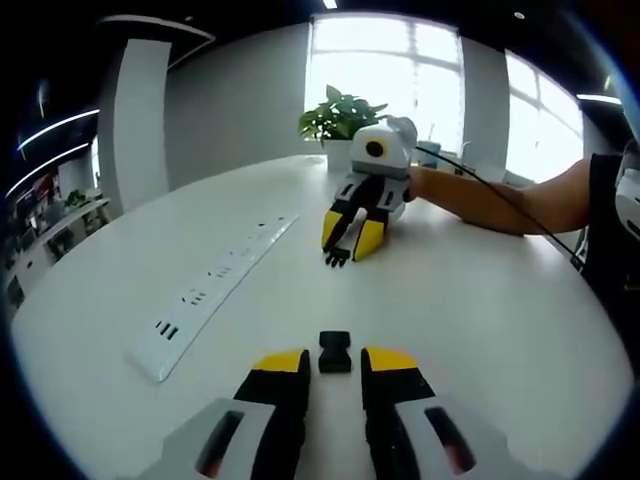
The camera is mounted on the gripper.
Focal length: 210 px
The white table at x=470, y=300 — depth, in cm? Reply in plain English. The scene depth at the white table at x=470, y=300 is 16.9 cm.
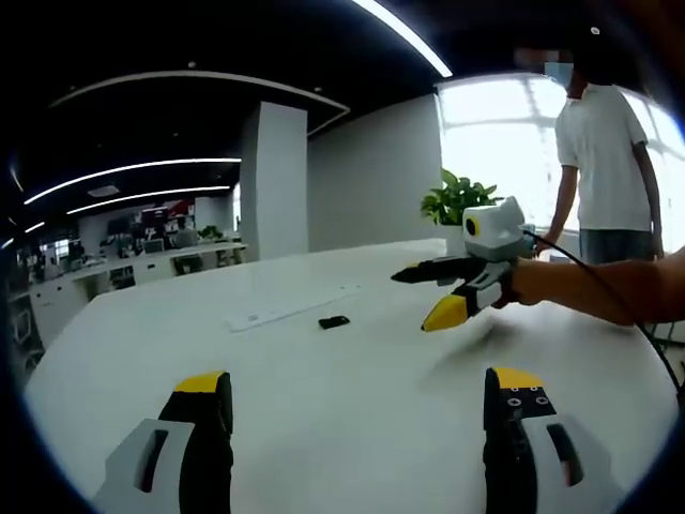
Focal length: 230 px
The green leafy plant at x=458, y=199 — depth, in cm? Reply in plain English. The scene depth at the green leafy plant at x=458, y=199 is 80.6 cm.
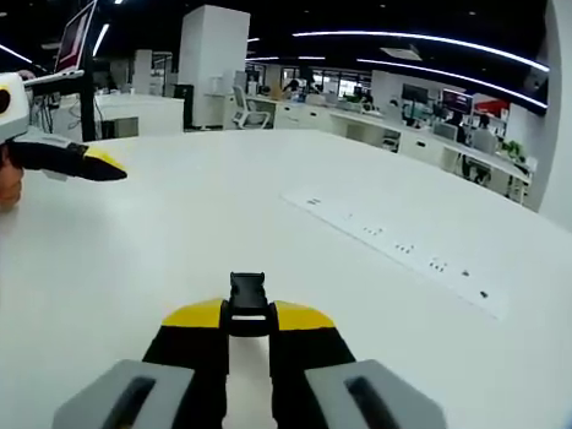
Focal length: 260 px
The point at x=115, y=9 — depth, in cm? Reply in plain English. The scene depth at the point at x=115, y=9 is 295.5 cm.
